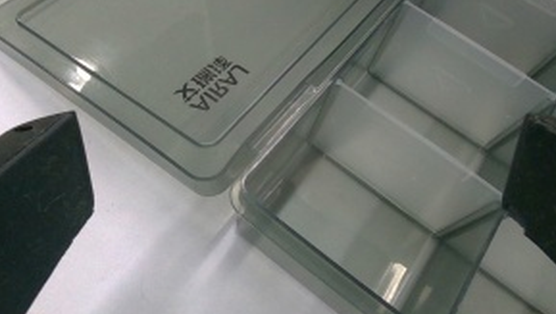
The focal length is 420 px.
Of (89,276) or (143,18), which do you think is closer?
(89,276)

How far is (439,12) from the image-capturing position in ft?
0.660

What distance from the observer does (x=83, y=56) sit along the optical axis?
17.3cm

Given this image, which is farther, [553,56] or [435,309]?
[553,56]

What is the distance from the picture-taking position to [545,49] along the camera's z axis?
0.181m

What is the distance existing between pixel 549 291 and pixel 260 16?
16.0cm

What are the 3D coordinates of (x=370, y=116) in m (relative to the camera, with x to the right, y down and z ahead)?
(0.029, -0.013, 0.134)

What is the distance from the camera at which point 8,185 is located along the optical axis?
0.064m

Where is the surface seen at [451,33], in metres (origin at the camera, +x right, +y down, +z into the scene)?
(0.062, -0.044, 0.151)

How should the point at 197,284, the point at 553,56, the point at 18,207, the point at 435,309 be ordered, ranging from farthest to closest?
the point at 553,56 → the point at 197,284 → the point at 435,309 → the point at 18,207

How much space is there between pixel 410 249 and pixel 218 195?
2.94 inches

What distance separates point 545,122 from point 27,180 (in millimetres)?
96

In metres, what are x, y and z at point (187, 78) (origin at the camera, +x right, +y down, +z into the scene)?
(-0.038, -0.033, 0.175)

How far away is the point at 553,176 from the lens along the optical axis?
0.261ft

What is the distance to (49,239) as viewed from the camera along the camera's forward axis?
7.5cm

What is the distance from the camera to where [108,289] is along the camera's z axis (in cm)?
13.5

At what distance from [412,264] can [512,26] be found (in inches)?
4.50

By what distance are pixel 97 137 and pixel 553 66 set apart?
185 mm

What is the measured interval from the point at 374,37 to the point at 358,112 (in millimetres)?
32

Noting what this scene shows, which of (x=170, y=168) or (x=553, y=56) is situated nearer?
(x=170, y=168)

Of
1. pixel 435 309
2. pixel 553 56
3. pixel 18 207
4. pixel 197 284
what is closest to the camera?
pixel 18 207

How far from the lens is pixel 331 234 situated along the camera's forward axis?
0.506 feet

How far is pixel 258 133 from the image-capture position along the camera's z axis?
165 millimetres
